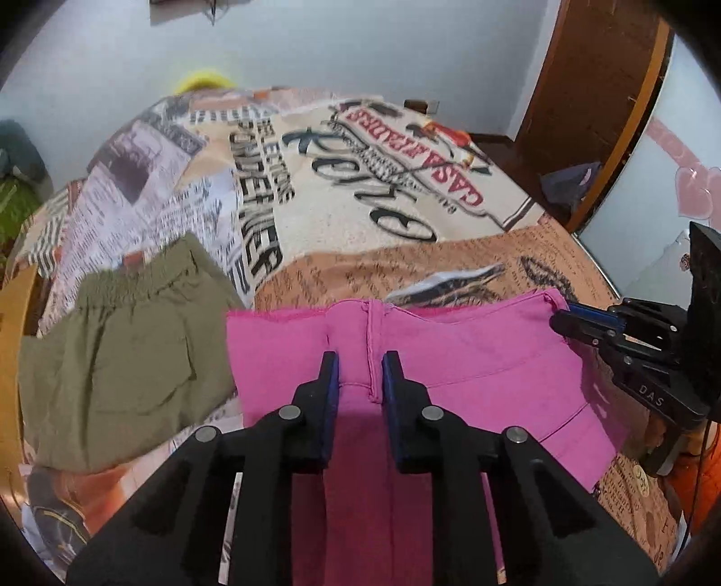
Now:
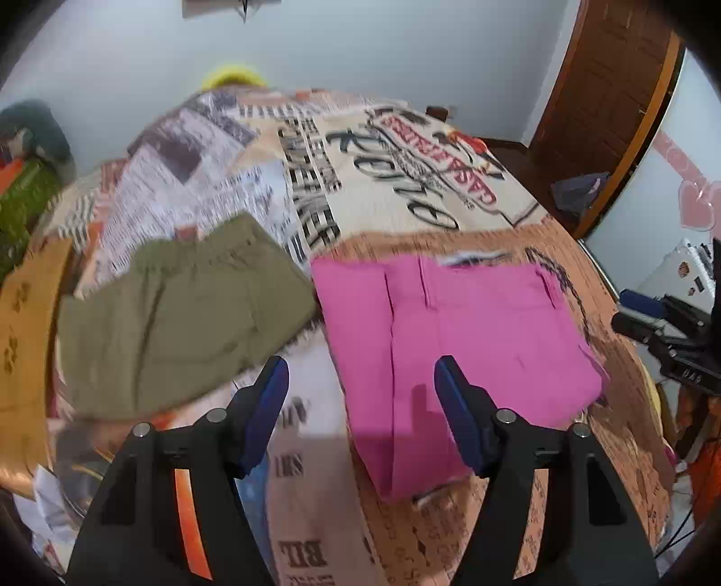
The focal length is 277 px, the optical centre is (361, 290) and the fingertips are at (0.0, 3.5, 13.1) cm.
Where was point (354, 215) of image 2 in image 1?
[304, 231]
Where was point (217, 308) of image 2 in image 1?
[155, 351]
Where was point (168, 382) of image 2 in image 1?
[113, 435]
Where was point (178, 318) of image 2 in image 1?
[117, 363]
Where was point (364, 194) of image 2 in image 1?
[319, 204]
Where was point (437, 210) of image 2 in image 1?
[408, 217]
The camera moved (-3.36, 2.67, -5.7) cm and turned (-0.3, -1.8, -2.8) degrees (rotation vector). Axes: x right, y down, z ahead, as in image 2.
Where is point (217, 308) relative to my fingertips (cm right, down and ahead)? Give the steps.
Match in image 1: (155, 351)
Lens distortion: too large to triangulate
Depth by eye ≈ 25.5 cm
Right of the camera ≈ -14.7 cm
Down from the camera ≈ 1.8 cm
From the fingertips = (right, down, depth) - fingertips = (-14.7, 1.8, 25.5) - (0.0, 3.5, 13.1) = (-14.7, -1.7, 12.4) cm
Is that point where the fingertips would close? no
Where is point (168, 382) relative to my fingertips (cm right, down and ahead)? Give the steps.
Match in image 1: (113, 435)
Lens distortion: too large to triangulate
Depth by eye ≈ 20.1 cm
Right of the camera ≈ -18.0 cm
Down from the camera ≈ 8.6 cm
From the fingertips = (right, down, depth) - fingertips = (-18.0, 8.6, 20.1) - (0.0, 3.5, 13.1) = (-18.0, 5.1, 7.0) cm
Is that point where the fingertips would close? no
